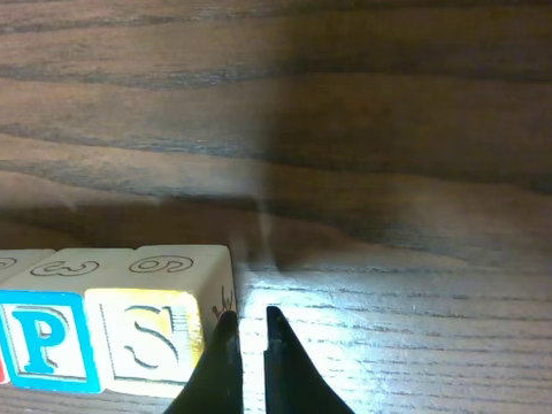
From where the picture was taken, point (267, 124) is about 10.1 centimetres away.
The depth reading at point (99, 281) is 9.2 centimetres.
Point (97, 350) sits 9.0 centimetres from the camera.
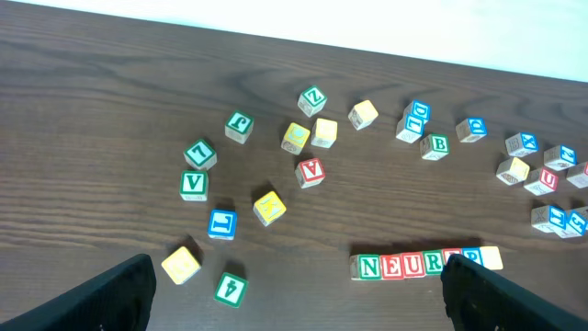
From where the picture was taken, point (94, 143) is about 38.9 centimetres away.
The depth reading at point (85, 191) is 36.6 centimetres.
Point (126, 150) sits 39.4 centimetres from the camera.
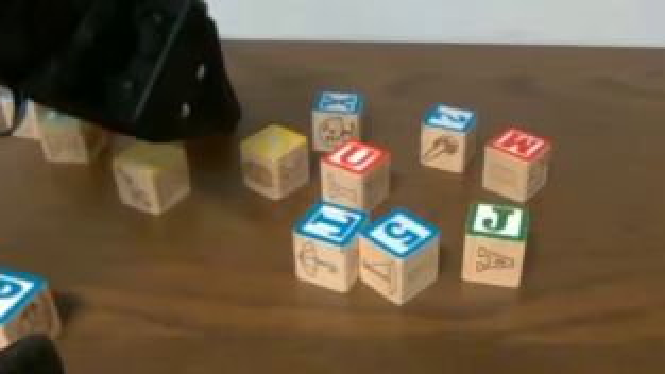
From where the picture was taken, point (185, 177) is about 42.5 centimetres away.
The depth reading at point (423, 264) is 34.2 centimetres.
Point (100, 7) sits 29.5 centimetres from the camera.
